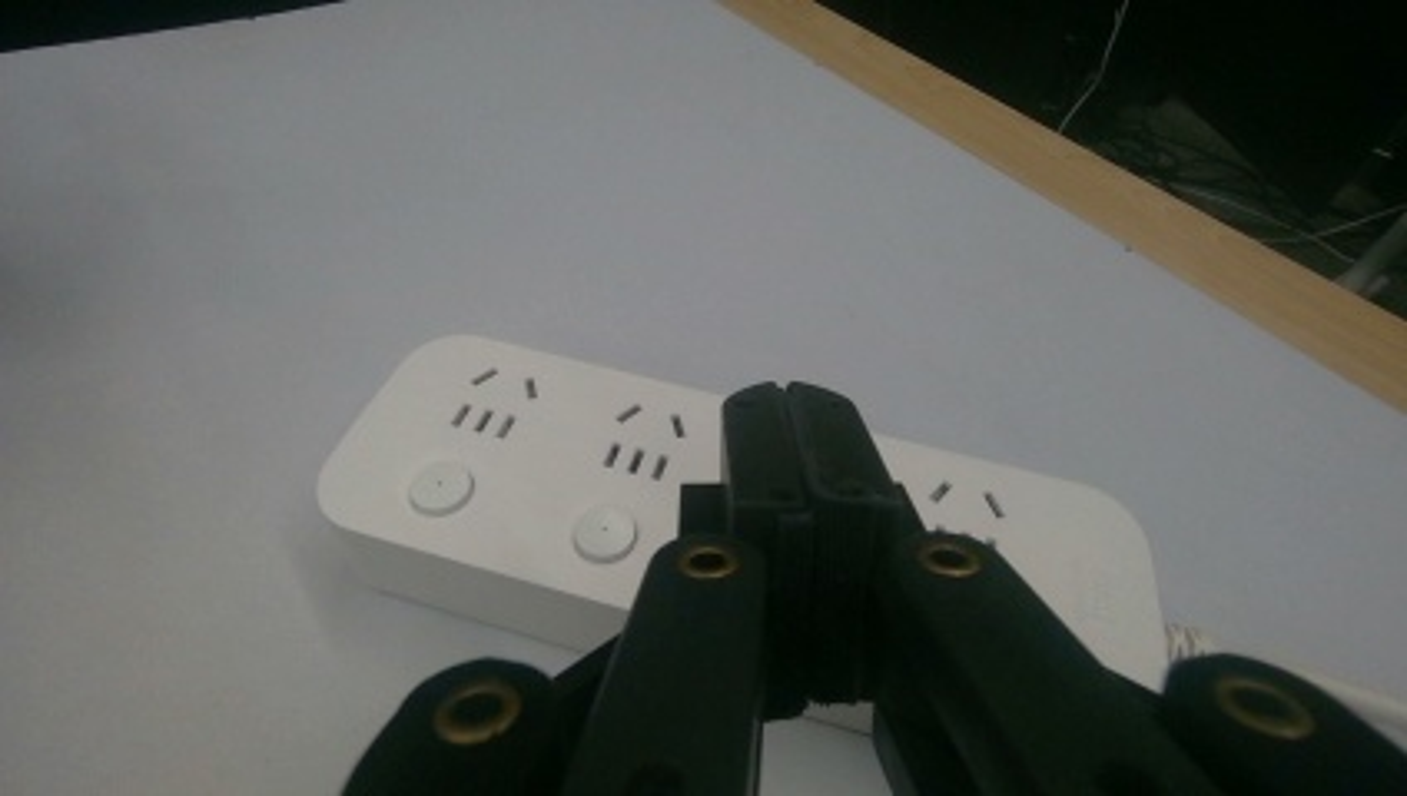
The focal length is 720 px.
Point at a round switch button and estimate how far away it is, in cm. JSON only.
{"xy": [605, 535], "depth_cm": 16.8}
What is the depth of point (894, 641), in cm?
7.1
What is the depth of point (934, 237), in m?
0.305
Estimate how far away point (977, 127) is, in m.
0.383
